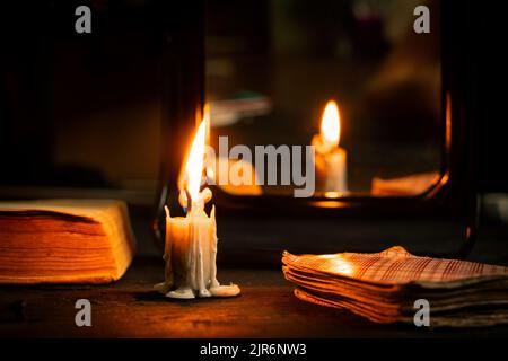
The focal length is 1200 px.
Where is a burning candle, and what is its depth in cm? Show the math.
Position in the image: (193, 237)
Edge pixels: (191, 298), (204, 120)
Span in the image = √((204 − 191)² + (298 − 120)²) = 178 px
True span ≈ 8.5 cm
Depth = focal length × true span / span in the image = 1200 × 8.5 / 178 = 57.3 cm
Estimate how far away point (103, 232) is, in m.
0.60
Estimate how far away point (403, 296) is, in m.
0.52
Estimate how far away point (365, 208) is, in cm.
67.4
